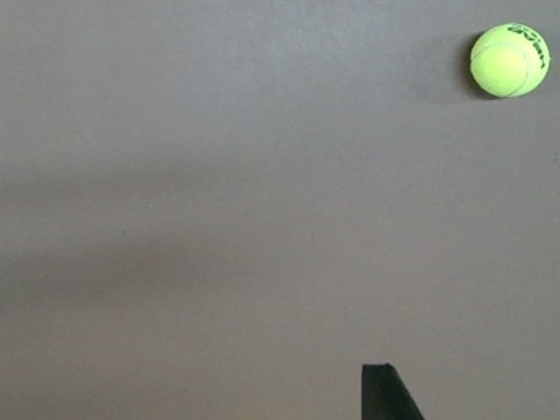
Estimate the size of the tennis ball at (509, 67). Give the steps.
Actual size ≈ 6.5 cm
Endpoints: (509, 23), (509, 96)
Size in pixels = 96 − 23 = 73 px
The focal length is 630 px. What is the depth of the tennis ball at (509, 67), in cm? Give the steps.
Depth = focal length × actual size ÷ size in pixels = 630 × 6.5 ÷ 73 = 56.1 cm
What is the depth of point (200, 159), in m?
0.615
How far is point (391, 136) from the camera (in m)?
0.614
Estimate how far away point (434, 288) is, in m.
0.630
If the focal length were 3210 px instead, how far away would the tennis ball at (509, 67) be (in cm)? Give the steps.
Depth = focal length × actual size ÷ size in pixels = 3210 × 6.5 ÷ 73 = 285.8 cm
